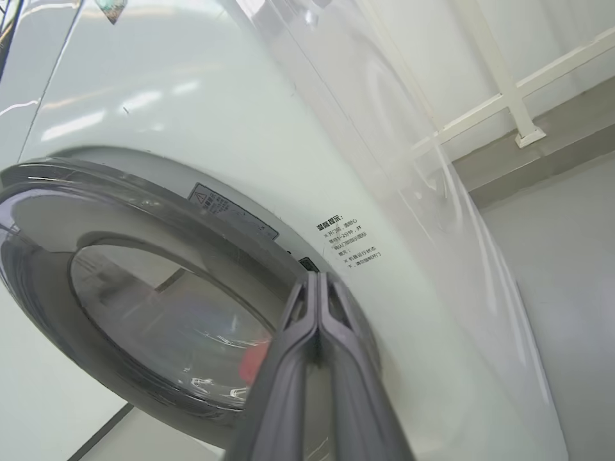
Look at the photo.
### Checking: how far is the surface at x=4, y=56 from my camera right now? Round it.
Approx. 21 centimetres.

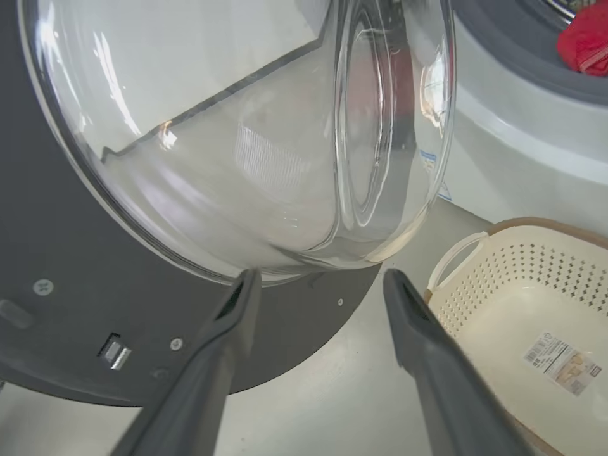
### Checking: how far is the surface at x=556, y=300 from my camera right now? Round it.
Approx. 44 centimetres.

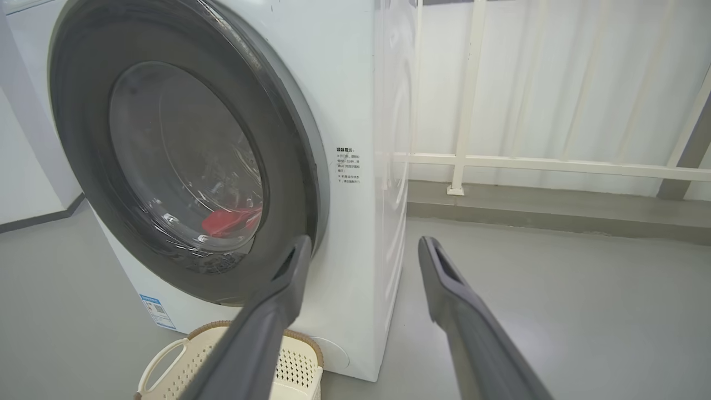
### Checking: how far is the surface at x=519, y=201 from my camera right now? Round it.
Approx. 107 centimetres.

